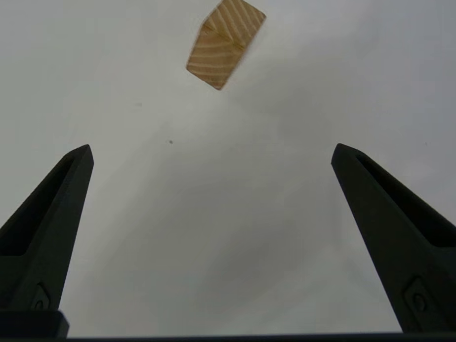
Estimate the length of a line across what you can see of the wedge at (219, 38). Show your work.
Actual size ≈ 2.7 cm
Edge pixels: (201, 27), (245, 54)
Size in pixels = √((245 - 201)² + (54 - 27)²) = 52 px
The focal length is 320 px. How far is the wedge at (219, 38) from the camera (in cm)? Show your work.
Depth = focal length × actual size / size in pixels = 320 × 2.7 / 52 = 16.6 cm
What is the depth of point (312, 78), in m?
0.18
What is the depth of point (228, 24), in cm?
16.6
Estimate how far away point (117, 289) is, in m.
0.23
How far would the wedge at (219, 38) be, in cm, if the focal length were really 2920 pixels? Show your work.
Depth = focal length × actual size / size in pixels = 2920 × 2.7 / 52 = 151.6 cm
